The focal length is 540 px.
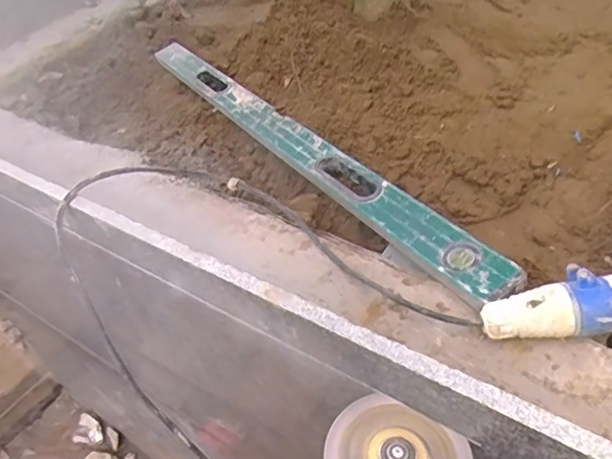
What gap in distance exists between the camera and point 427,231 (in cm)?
62.1

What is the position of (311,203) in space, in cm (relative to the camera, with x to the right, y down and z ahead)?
(0.7, -3.5, 72.0)

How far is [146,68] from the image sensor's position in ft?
4.091

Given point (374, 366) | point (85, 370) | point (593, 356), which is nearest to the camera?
point (374, 366)

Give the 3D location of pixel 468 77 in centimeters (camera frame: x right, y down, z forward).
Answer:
(30.7, -28.7, 101.6)

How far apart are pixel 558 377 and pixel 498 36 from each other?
852mm

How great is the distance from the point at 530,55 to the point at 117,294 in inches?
35.31

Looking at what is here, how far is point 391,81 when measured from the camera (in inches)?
39.84

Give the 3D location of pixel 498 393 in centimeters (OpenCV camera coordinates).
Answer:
(13.5, 11.5, 37.6)

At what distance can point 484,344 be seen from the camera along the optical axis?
0.523 meters

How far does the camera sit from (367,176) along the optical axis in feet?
2.364

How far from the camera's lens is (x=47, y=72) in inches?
47.42

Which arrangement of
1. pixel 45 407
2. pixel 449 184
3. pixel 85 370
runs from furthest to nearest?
pixel 45 407 → pixel 85 370 → pixel 449 184

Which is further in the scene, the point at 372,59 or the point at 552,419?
the point at 372,59

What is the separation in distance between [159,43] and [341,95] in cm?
58.8

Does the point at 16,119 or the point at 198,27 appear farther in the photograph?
the point at 198,27

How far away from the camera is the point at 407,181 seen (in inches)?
32.63

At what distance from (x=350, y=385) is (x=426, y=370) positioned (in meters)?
0.093

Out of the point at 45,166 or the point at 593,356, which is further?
the point at 45,166

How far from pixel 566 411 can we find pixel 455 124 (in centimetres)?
57.0

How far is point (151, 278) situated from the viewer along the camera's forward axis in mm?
596

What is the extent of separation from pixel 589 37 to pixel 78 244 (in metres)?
1.038

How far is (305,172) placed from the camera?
0.778 metres
